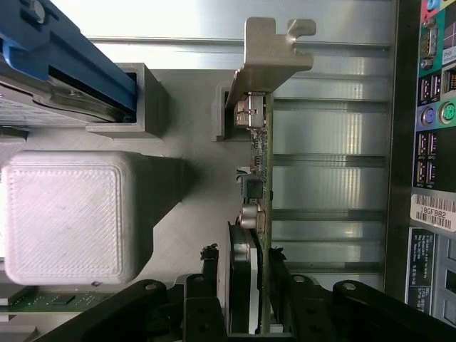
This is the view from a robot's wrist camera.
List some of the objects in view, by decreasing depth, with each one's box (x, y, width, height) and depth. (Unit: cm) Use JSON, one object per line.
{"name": "green circuit board", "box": [0, 291, 113, 23], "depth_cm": 18.1}
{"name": "green circuit board", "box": [250, 94, 23, 239], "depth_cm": 12.8}
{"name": "white plastic box", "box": [1, 151, 180, 134], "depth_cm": 5.6}

